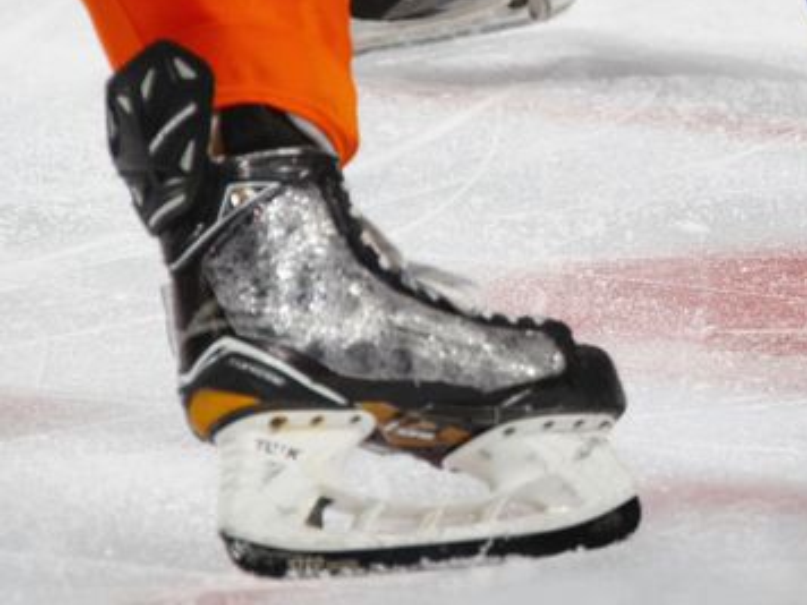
- the black ice skate at (350, 354) measured length: 0.34 m
- the white skate blade holder at (411, 533) z-depth: 1.87 m
